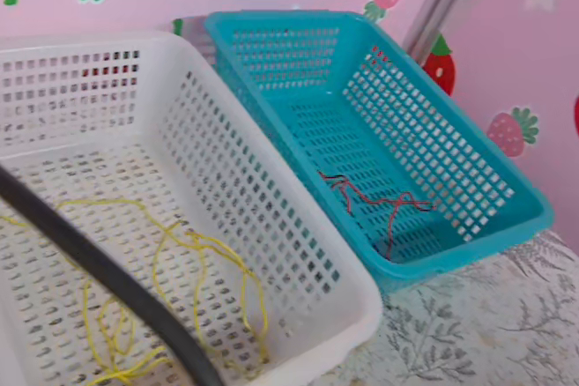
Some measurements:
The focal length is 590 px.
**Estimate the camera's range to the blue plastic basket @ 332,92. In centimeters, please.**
Around 81.0 centimeters

